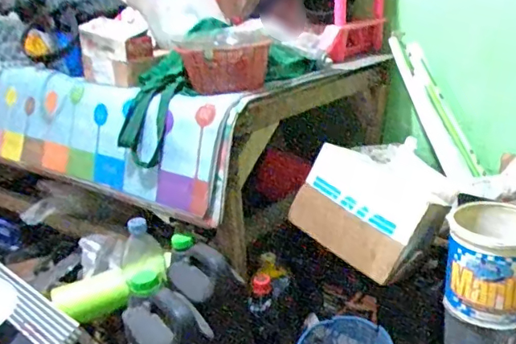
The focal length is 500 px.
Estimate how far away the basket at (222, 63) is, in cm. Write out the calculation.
Edges: (175, 49), (270, 43)
True span ≈ 19.2 cm
Span in the image = √((270 - 175)² + (49 - 43)²) = 95 px
Depth = focal length × true span / span in the image = 500 × 19.2 / 95 = 101.1 cm
